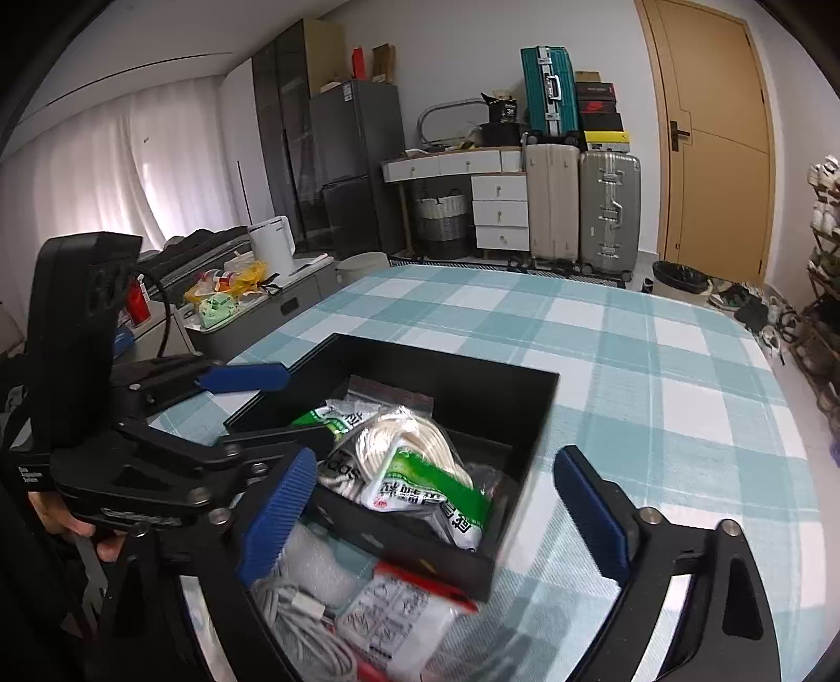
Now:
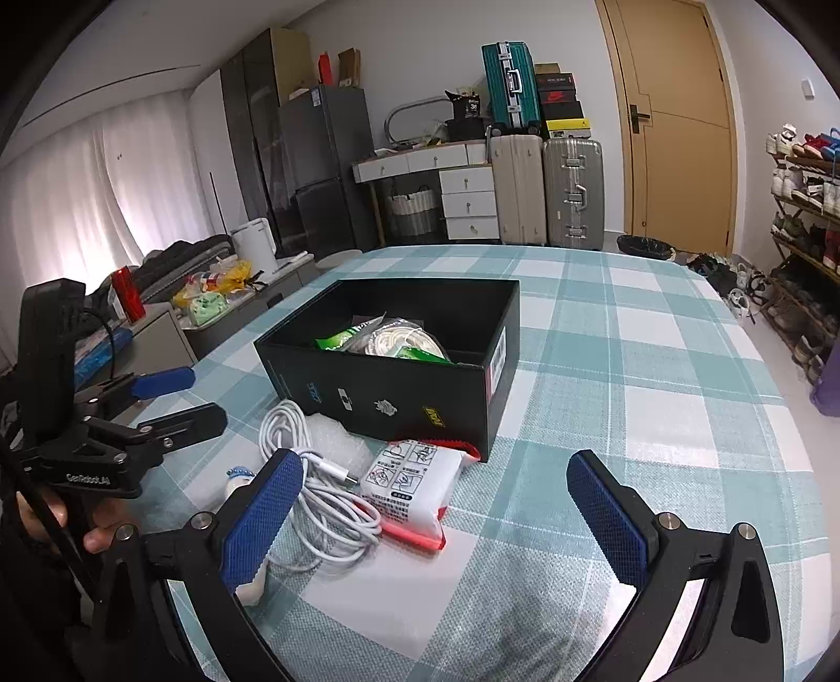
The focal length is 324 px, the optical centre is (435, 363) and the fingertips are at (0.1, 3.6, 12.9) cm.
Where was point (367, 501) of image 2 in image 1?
[344, 644]
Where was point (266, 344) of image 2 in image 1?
[235, 429]
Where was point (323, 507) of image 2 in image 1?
[299, 637]
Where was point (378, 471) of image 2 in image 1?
[357, 614]
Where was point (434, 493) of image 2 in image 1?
[418, 655]
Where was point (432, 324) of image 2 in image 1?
[445, 404]
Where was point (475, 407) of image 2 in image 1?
[476, 571]
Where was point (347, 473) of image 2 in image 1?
[324, 612]
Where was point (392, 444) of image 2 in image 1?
[378, 580]
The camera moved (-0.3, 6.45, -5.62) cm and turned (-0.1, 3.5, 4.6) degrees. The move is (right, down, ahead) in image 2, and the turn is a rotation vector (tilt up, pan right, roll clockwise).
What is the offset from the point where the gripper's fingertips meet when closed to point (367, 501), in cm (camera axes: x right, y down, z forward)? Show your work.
Match in image 1: (344, 644)
Lens distortion: too large to triangulate
Estimated depth ≈ 16.0 cm
Right of the camera ≈ -3.7 cm
Down from the camera ≈ 7.4 cm
Offset = (right, down, depth) - fingertips = (-3.7, 7.4, 16.0) - (0.1, 3.6, 12.9) = (-3.8, 3.8, 3.1) cm
Between the fingers? no
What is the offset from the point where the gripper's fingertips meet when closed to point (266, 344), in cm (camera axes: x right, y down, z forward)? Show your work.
Match in image 1: (235, 429)
Lens distortion: too large to triangulate
Estimated depth ≈ 21.3 cm
Right of the camera ≈ -12.4 cm
Down from the camera ≈ -1.4 cm
Offset = (right, down, depth) - fingertips = (-12.4, -1.4, 21.3) - (0.1, 3.6, 12.9) = (-12.5, -5.0, 8.4) cm
Between the fingers? no
